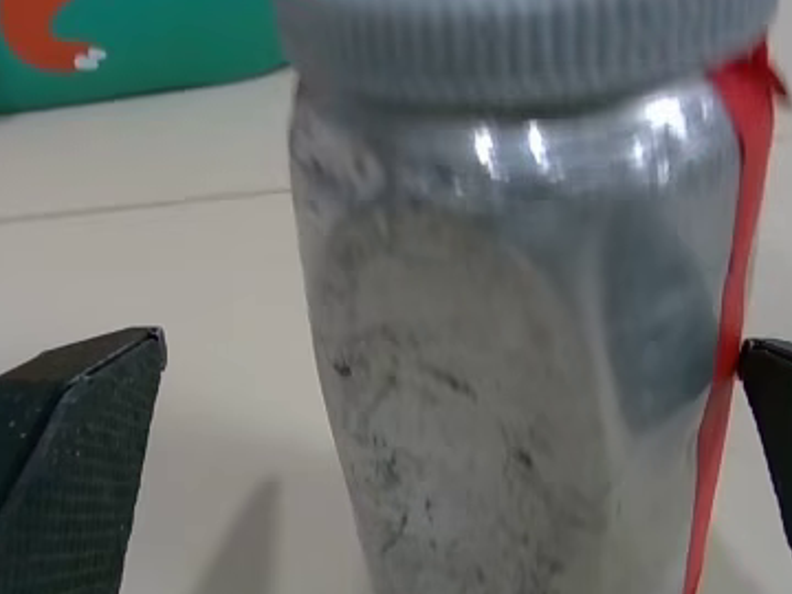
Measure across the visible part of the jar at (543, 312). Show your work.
Real size ≈ 4.6 cm
Edge pixels: (311, 319), (744, 307)
Size in the image = √((744 - 311)² + (319 - 307)²) = 433 px
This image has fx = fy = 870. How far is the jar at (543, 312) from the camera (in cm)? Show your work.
Distance from the camera = focal length × real size / size in the image = 870 × 4.6 / 433 = 9.2 cm
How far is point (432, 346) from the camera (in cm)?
8.5
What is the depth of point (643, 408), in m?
0.09
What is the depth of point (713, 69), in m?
0.08
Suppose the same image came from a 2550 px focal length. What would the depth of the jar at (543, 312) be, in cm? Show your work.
Distance from the camera = focal length × real size / size in the image = 2550 × 4.6 / 433 = 27.1 cm
